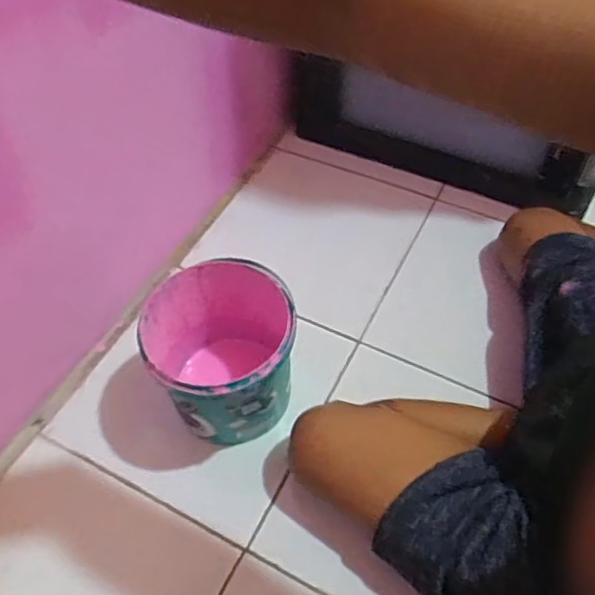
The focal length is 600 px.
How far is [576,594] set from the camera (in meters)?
0.52

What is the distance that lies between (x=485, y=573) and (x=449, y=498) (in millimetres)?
69

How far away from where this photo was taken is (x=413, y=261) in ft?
3.00

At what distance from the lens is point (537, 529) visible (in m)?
0.55

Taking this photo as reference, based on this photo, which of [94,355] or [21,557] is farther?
[94,355]

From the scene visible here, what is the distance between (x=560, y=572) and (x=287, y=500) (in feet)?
0.94

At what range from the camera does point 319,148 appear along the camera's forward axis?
3.277ft

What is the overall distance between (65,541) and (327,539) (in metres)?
0.29

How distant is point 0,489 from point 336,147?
69.7cm

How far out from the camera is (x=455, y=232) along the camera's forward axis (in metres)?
0.92

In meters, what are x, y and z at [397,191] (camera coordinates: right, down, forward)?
(0.157, -0.167, 0.949)

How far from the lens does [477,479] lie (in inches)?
22.79

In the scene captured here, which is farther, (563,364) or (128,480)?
(128,480)

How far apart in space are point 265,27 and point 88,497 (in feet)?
1.93

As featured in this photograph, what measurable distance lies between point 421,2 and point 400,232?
67.2 cm

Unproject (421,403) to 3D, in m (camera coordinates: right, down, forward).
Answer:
(0.138, 0.119, 0.668)

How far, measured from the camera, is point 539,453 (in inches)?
22.83

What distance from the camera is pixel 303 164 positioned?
0.99 metres

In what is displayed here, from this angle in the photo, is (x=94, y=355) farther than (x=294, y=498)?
Yes

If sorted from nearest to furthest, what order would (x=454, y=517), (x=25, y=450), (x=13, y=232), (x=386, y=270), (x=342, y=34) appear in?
(x=342, y=34) < (x=454, y=517) < (x=13, y=232) < (x=25, y=450) < (x=386, y=270)

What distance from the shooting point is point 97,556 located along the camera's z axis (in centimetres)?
66.1

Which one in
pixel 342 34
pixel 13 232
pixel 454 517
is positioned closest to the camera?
pixel 342 34

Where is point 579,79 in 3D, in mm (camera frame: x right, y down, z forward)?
(127, -98, 269)
